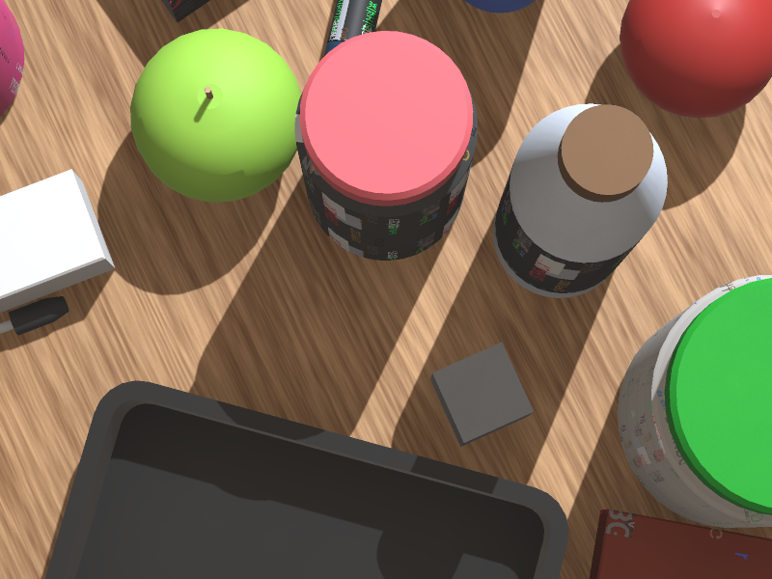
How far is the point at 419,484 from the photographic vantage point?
0.718 m

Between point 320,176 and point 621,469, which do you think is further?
point 621,469

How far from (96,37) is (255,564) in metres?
0.229

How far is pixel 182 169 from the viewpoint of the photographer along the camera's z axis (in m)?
0.686

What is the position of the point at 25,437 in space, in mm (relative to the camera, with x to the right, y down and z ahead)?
(-147, 60, 723)

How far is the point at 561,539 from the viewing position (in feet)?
2.256

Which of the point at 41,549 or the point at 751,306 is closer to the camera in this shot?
the point at 751,306

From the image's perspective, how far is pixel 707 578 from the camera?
689mm

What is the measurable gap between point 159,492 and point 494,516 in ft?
0.445

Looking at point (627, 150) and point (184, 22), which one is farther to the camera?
point (184, 22)

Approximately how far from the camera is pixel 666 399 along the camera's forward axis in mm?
619

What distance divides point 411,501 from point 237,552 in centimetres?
7.3

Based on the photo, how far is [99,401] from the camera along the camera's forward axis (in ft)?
2.279

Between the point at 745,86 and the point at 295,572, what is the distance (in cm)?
26.2

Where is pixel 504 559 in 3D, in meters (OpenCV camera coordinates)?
(0.048, 0.108, 0.714)

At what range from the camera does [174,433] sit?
2.364ft

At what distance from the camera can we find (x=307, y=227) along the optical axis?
735 millimetres
